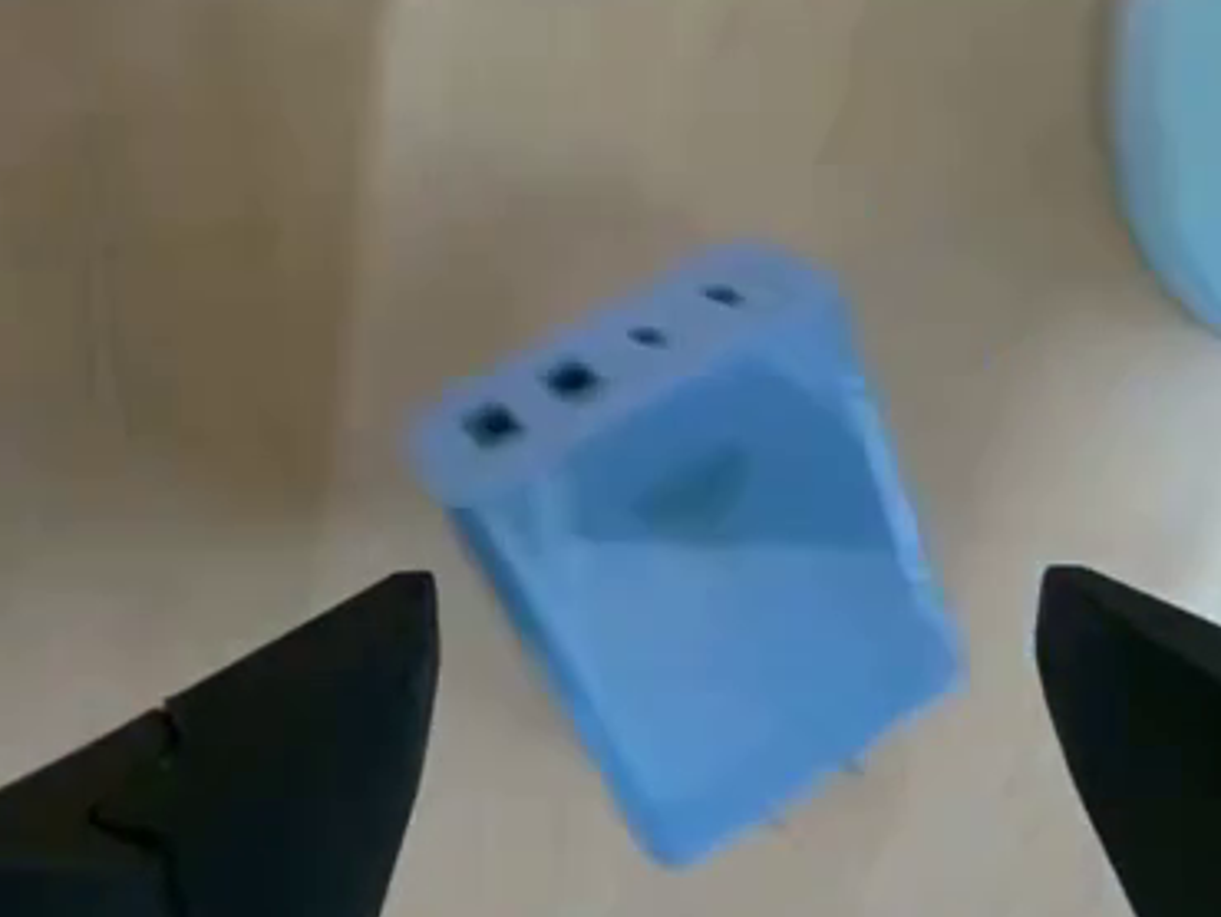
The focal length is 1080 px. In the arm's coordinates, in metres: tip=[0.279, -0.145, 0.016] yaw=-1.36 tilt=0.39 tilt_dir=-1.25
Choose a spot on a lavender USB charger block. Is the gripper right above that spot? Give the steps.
Lavender USB charger block: at (697, 549)
Going straight down, the gripper lands at: (729, 596)
Error right in the image ≈ -0.004 m
Error up in the image ≈ 0.006 m
Image right, in the arm's axes = (cos(yaw), sin(yaw)) = (cos(-1.36), sin(-1.36)) = (0.209, -0.978)
Image up, in the arm's axes = (-sin(yaw), cos(yaw)) = (0.978, 0.209)
Move = error right × image right + error up × image up = -0.004 × (0.209, -0.978) + 0.006 × (0.978, 0.209) = (0.005, 0.005) m
Goal = tip + move = (0.279, -0.145) + (0.005, 0.005) = (0.284, -0.140) m
Distance to move = √(0.005² + 0.005²) = 0.007 m
Lined up (within 0.02 m)? 0.007 < 0.02, so yes
